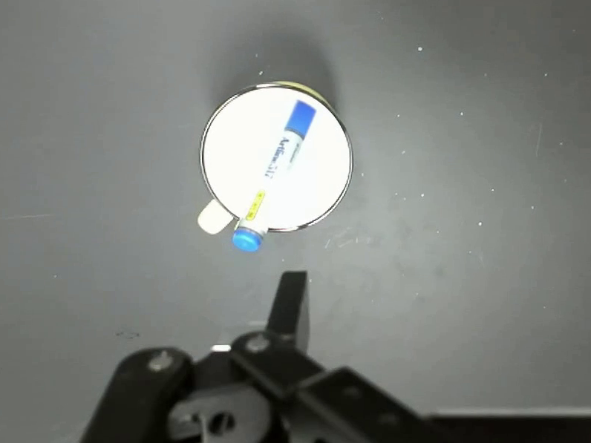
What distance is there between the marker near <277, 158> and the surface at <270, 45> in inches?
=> Approximately 4.2 inches
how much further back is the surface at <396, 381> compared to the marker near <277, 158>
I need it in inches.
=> Approximately 6.1 inches
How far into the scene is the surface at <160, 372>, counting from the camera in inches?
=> Approximately 4.2 inches
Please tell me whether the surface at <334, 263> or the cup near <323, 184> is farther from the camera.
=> The surface at <334, 263>
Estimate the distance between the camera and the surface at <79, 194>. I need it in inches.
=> Approximately 17.9 inches
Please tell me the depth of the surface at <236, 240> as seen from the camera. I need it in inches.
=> Approximately 13.6 inches
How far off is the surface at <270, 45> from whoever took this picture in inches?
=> Approximately 16.1 inches
